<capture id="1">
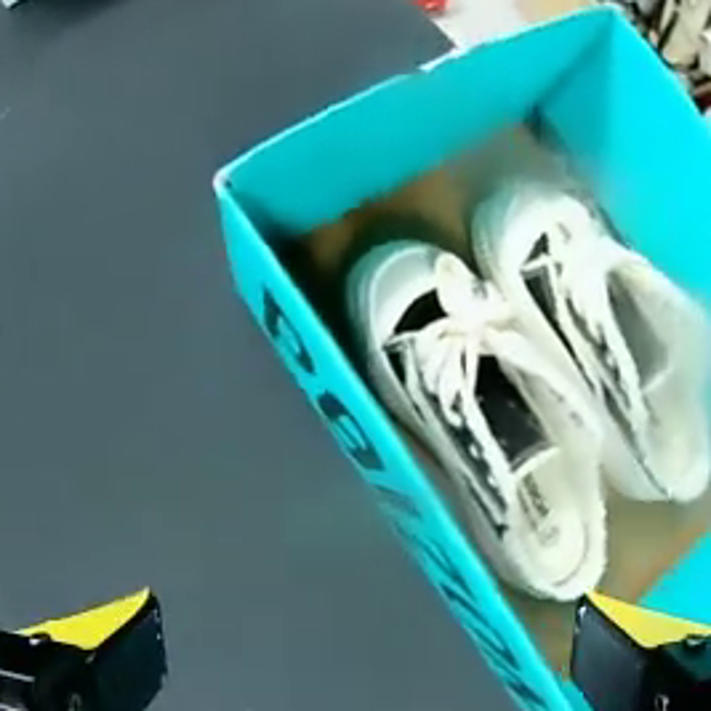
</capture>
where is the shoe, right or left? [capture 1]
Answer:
right
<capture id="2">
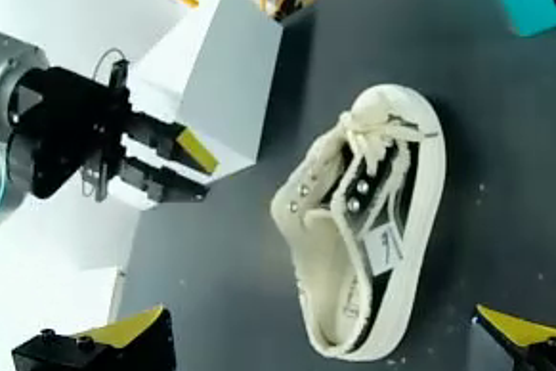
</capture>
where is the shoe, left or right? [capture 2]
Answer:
right
